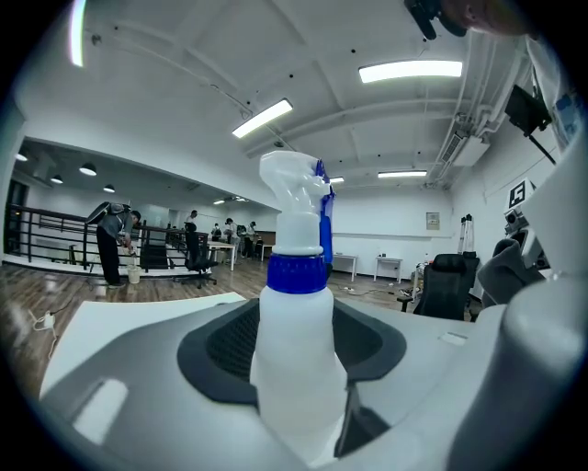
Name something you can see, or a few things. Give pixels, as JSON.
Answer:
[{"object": "white spray bottle", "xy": [296, 341]}]

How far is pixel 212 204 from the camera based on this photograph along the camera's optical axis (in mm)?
4997

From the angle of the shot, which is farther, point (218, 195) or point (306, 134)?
point (218, 195)

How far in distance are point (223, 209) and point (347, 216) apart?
462.9 centimetres

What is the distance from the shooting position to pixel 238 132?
6.554ft

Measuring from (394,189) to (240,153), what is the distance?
4.761m

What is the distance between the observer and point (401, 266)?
11.725ft

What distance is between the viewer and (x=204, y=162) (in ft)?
8.662

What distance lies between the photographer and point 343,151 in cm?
309.9

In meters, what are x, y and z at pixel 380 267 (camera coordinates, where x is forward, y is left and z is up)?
(3.911, -2.786, -1.085)

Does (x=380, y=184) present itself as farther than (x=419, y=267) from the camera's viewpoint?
Yes

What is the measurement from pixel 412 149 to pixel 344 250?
3530mm

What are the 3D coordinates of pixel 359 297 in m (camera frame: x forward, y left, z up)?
(2.394, -1.291, -1.250)

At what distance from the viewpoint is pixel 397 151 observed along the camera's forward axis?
2588 millimetres

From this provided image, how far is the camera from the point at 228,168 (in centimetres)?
317.6

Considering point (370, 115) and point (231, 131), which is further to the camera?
point (231, 131)

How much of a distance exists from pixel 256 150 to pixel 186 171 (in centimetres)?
186.4

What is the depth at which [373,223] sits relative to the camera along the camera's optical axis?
408.5 centimetres
